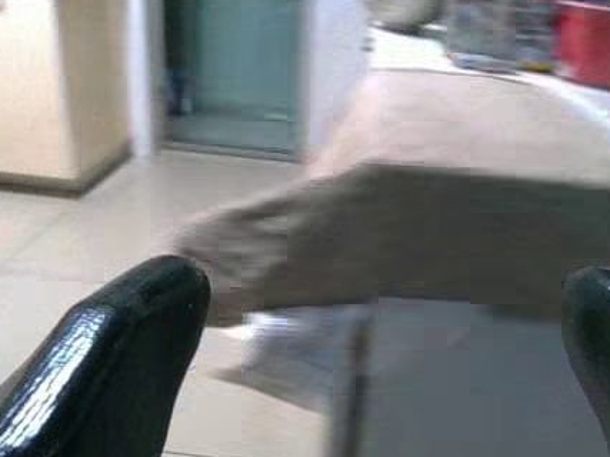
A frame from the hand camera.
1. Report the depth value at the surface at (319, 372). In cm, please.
~38 cm
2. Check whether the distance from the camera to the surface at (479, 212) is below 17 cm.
no
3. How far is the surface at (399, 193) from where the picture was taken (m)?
~0.32 m
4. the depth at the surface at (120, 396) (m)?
~0.07 m
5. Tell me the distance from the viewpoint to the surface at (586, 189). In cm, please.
~31 cm
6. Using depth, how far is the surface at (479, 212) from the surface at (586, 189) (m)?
~0.06 m
